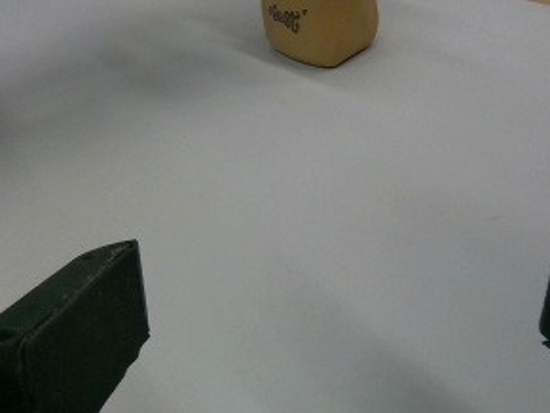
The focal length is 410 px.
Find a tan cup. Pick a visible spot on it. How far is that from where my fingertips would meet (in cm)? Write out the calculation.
Where the fingertips would meet: at (336, 258), depth ≈ 11.2 cm
Tan cup: at (317, 31), depth ≈ 26.6 cm
Ahead = object depth − fingertip depth = 26.6 − 11.2 = 15.4 cm
Right of the fingertips ≈ 0.0 cm
Down from the fingertips ≈ -13.6 cm
Distance = √(ahead² + right² + down²) = √(15.4² + 0.0² + (-13.6)²) = 20.5 cm
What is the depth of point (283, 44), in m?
0.290
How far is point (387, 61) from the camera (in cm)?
28.5
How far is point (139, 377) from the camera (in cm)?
15.2
